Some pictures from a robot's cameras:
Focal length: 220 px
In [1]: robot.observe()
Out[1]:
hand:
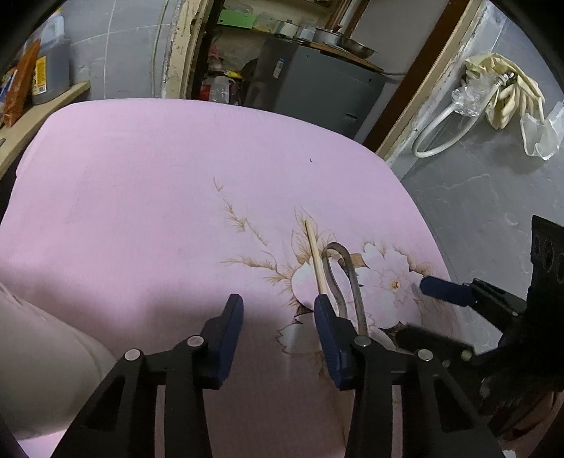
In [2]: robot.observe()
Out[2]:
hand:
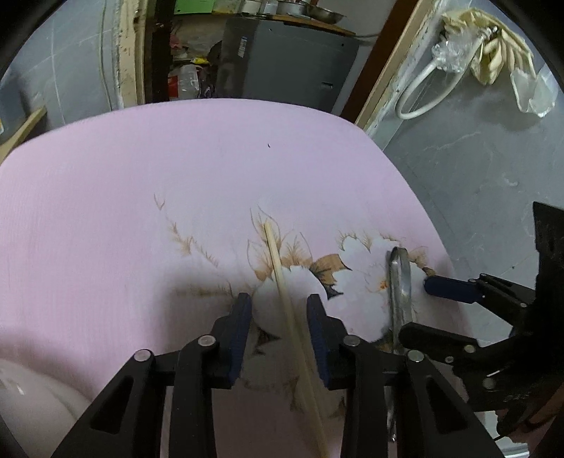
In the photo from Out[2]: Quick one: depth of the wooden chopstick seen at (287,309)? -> 12.8 centimetres
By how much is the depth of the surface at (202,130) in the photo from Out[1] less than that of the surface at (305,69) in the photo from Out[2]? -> 49.6 centimetres
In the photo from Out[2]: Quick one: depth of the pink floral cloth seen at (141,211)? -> 13.1 centimetres
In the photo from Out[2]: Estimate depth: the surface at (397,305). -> 14.0 centimetres
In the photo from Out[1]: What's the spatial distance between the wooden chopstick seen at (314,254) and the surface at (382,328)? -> 8.0 centimetres
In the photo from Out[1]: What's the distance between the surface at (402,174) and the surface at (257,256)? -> 81.3 centimetres
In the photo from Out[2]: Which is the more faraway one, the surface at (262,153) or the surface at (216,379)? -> the surface at (262,153)
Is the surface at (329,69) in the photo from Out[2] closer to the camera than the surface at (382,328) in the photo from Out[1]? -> no
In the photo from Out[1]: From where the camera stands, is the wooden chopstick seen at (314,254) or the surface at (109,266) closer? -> the surface at (109,266)
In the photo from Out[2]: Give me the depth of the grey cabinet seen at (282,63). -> 62.9 centimetres
